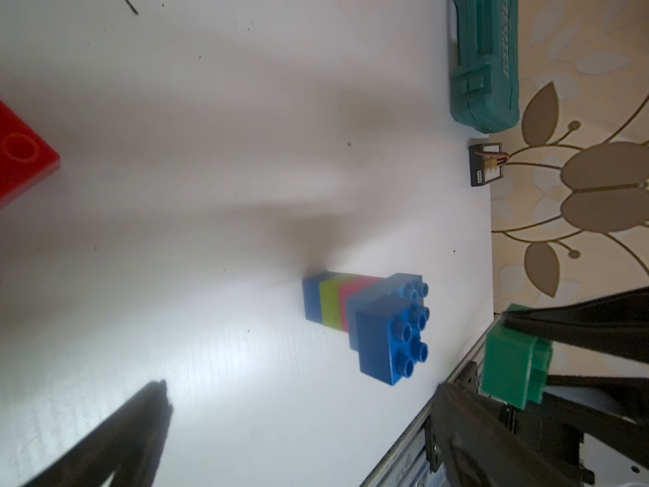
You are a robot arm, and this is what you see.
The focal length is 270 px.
A straight line from the spot at pixel (542, 132) to the green lego brick near (512, 366) would be 604 mm long.
The range from the camera to the spot at pixel (106, 71) is 121 mm.
The image puts the green lego brick near (512, 366) at a depth of 152 mm.
The spot at pixel (400, 434) has a depth from the camera of 336 mm.
From where the picture was taken, the spot at pixel (542, 132) is about 580 mm away.
